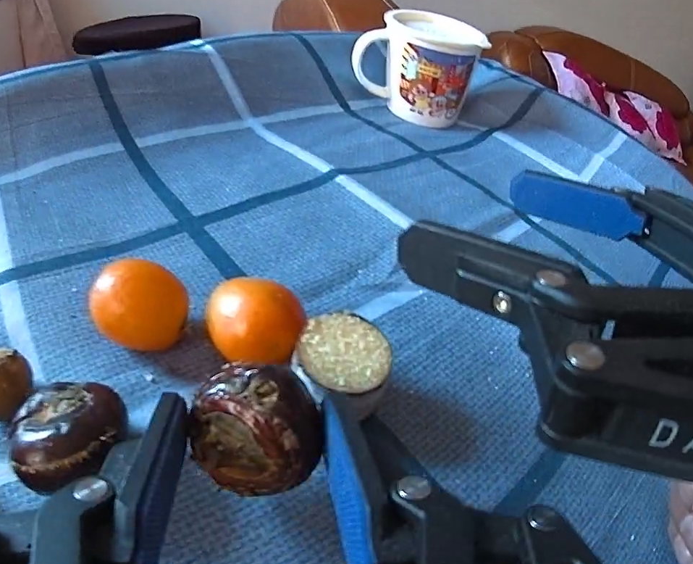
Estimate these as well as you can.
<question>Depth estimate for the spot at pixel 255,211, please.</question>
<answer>24.9 cm</answer>
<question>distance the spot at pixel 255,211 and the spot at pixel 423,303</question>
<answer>10.9 cm</answer>
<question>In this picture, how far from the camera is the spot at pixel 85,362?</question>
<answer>14.9 cm</answer>
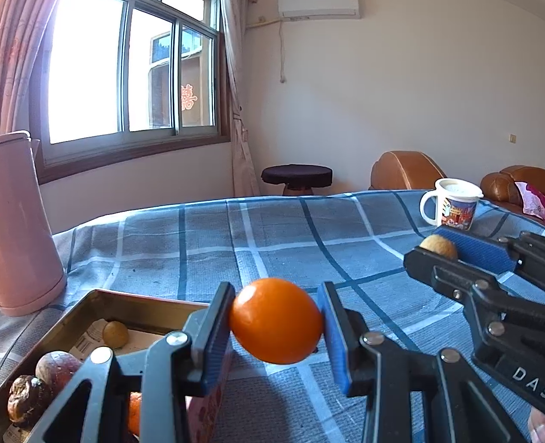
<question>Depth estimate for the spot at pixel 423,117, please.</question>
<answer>203.1 cm</answer>
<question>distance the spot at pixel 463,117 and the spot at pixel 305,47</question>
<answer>168.4 cm</answer>
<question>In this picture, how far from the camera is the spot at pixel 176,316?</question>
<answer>21.4 cm</answer>
